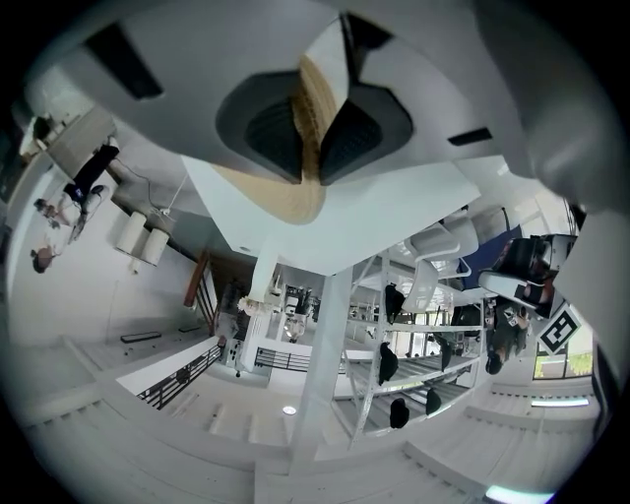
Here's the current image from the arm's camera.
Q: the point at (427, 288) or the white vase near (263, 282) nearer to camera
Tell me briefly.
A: The white vase near (263, 282) is the nearer one.
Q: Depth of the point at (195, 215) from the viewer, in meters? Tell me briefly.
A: I'd estimate 1.52 m.
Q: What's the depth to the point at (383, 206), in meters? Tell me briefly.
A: The depth is 0.29 m.
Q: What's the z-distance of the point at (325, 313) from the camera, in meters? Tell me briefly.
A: 1.32 m, roughly.
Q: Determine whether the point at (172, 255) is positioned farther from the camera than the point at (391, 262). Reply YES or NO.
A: YES
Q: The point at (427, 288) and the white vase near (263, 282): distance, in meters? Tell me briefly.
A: 1.10 m
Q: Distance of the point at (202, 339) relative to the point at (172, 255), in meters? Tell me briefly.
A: It comes to 2.48 m.
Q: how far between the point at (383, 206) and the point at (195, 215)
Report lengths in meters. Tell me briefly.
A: approx 2.02 m
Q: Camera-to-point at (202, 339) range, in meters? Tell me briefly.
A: It's roughly 3.38 m from the lens.
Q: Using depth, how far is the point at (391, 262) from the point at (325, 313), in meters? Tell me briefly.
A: Approximately 1.11 m.
